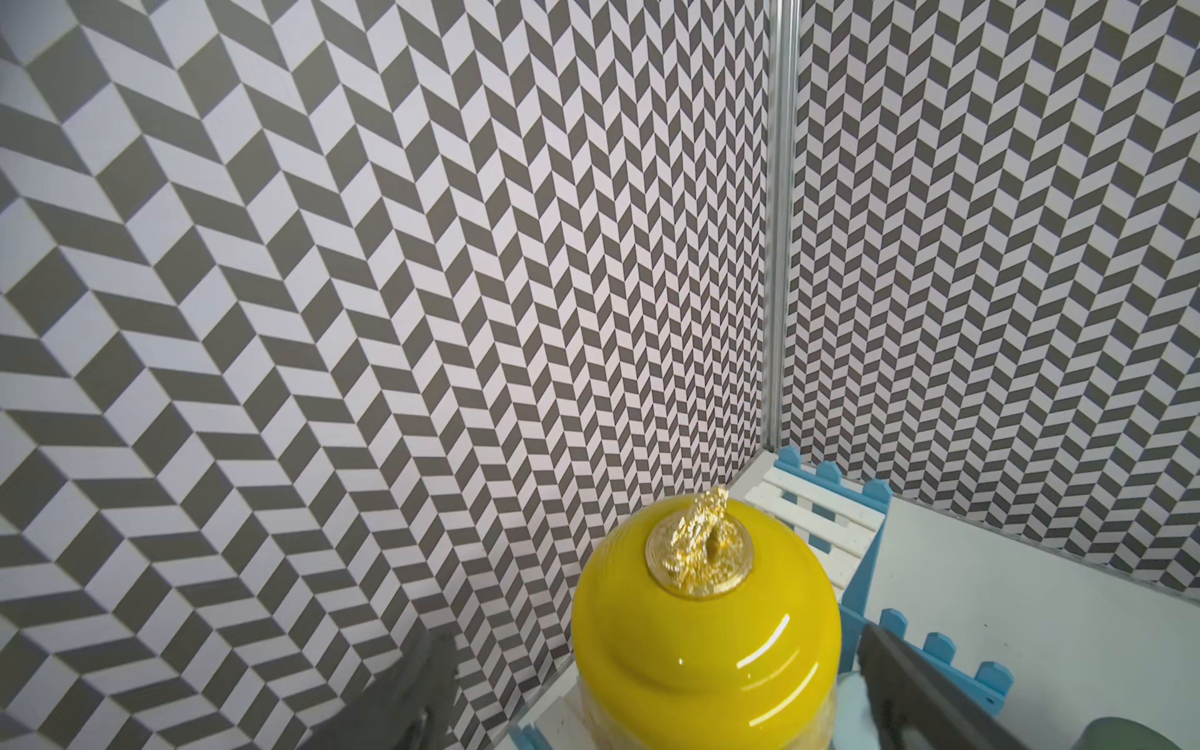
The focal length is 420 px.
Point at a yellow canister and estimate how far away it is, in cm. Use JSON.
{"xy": [703, 648], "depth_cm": 16.1}
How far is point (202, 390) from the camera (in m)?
0.25
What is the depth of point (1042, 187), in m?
0.50
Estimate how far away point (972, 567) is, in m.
0.60
